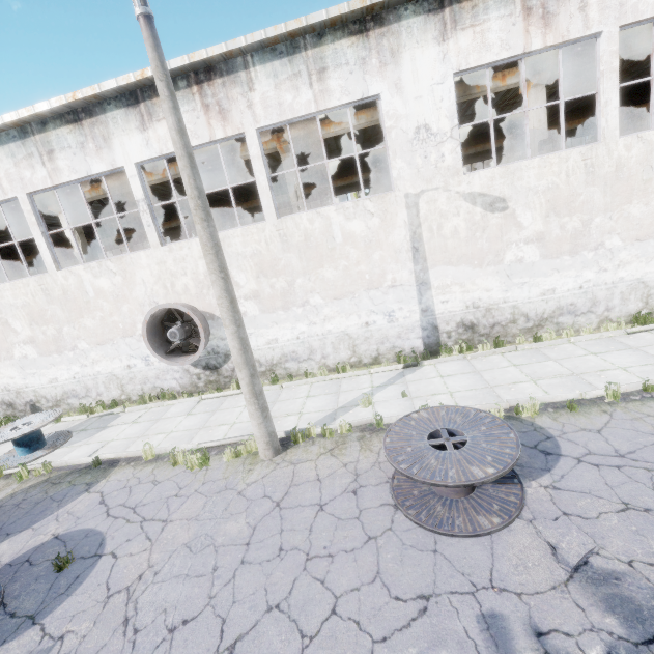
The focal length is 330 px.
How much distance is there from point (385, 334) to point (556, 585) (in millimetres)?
7821

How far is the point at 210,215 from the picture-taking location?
6.37 m

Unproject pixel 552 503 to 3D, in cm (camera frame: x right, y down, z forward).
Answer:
(331, 258, 485)

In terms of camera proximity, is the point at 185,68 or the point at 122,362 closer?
the point at 185,68

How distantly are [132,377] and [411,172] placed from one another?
39.9 ft

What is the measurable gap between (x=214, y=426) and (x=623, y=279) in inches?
507

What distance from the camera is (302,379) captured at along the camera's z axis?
37.9 ft

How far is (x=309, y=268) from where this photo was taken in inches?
426

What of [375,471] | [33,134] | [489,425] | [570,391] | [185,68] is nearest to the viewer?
[489,425]

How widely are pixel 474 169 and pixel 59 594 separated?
4624 cm

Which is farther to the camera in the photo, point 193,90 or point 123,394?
point 123,394

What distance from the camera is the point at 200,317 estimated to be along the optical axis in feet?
37.3

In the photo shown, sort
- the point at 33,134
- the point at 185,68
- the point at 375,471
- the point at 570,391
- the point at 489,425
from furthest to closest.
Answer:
the point at 33,134
the point at 185,68
the point at 570,391
the point at 375,471
the point at 489,425

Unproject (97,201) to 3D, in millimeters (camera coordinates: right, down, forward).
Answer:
(-14179, -7754, 20589)

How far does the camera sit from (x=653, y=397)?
6647 mm

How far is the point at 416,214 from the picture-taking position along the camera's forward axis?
1004 centimetres

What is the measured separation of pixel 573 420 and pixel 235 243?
1006 cm

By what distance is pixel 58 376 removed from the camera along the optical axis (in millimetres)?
12926

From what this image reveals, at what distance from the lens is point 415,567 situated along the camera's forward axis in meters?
4.37

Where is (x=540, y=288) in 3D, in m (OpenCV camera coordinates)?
(6.60, -1.18, 10.22)

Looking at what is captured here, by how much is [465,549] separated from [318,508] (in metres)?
2.38

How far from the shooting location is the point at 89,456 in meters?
9.36

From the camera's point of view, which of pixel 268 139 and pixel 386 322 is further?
pixel 268 139
